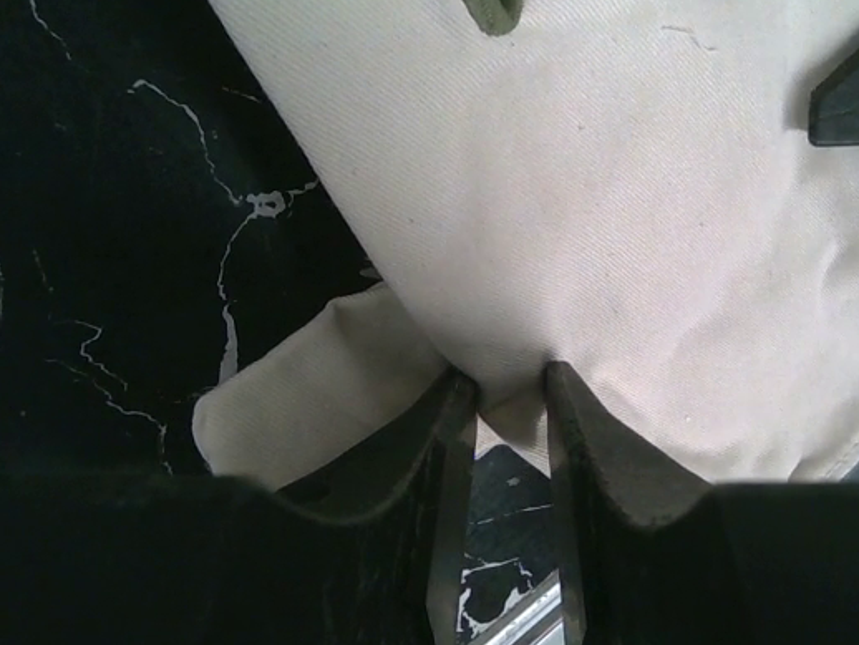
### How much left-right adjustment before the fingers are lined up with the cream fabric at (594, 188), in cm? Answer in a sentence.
Centering the tool tip on the cream fabric at (594, 188) calls for a sideways translation of 1.7cm right.

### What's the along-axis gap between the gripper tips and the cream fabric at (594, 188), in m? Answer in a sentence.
The fingertips would come level with the cream fabric at (594, 188) after a forward move of 0.020m.

